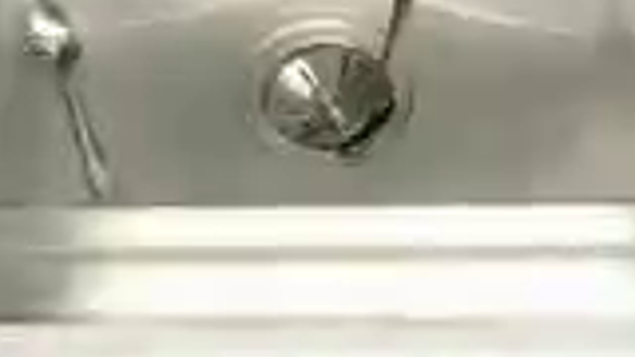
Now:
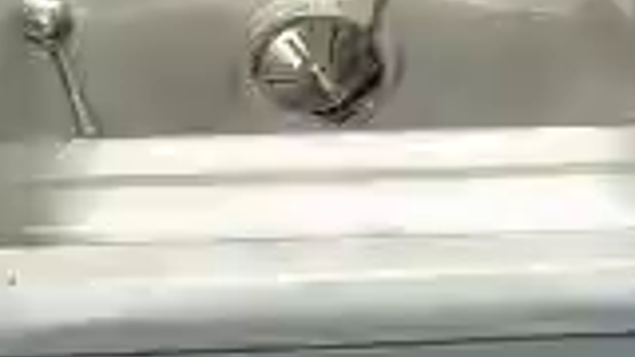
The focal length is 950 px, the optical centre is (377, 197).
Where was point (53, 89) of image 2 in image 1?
[58, 120]
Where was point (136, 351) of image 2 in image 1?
out of view
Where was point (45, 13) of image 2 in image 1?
[51, 40]
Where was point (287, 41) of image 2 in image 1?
[298, 70]
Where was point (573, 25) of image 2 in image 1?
[590, 61]
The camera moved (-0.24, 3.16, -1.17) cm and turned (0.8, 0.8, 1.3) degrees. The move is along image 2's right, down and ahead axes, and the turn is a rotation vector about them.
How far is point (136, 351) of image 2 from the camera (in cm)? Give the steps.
Same point in image 1: out of view, so can't triangulate
Depth by eye: about 32.4 cm
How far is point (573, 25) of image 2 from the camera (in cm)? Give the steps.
Same point in image 1: (590, 61)
Lens distortion: small
Without the rotation = (590, 61) rotated by (-0.8, -0.8, -1.3) degrees = (573, 70)
Disparity in y = 70 - 25 = 45 px
Pixels from centre = 70 - 197 = -127 px
Depth = (focal length * move down - pixels from centre * move ahead) / disparity = (950 * 3.16 - (-127) * (-1.17)) / 45 = (3002 - 148.59) / 45 = 2853.41 / 45 = 63.4 cm
